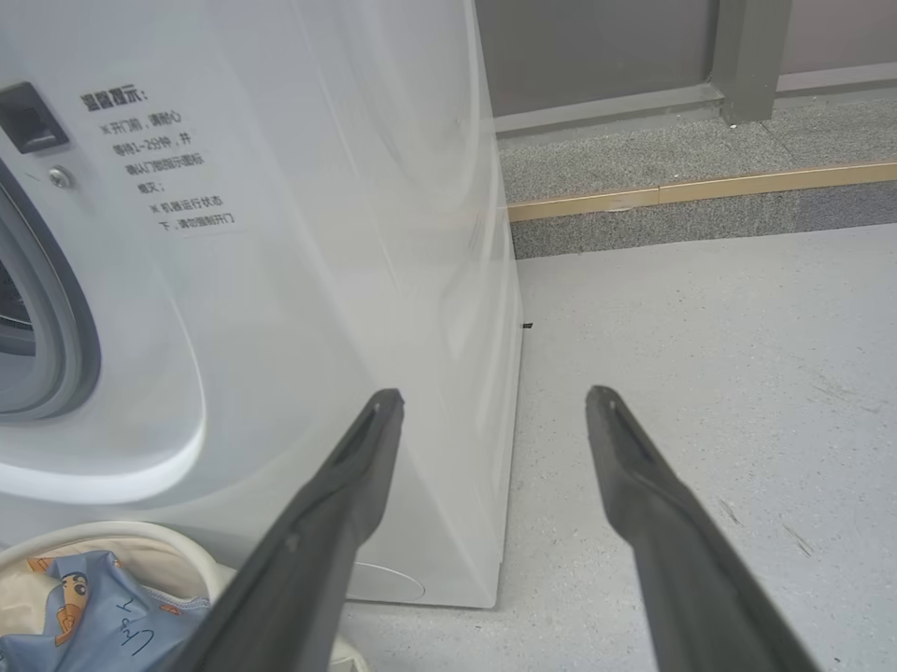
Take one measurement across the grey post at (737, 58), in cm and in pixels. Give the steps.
Actual size ≈ 13.0 cm
Opposite edges: (714, 55), (779, 64)
Size in pixels = √((779 - 714)² + (64 - 55)²) = 66 px
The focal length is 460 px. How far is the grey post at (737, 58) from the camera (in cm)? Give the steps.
Depth = focal length × actual size / size in pixels = 460 × 13.0 / 66 = 90.6 cm
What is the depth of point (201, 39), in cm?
13.1
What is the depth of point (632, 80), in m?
1.026
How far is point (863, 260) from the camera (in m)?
0.772
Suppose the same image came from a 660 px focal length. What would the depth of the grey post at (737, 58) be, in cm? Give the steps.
Depth = focal length × actual size / size in pixels = 660 × 13.0 / 66 = 130.0 cm
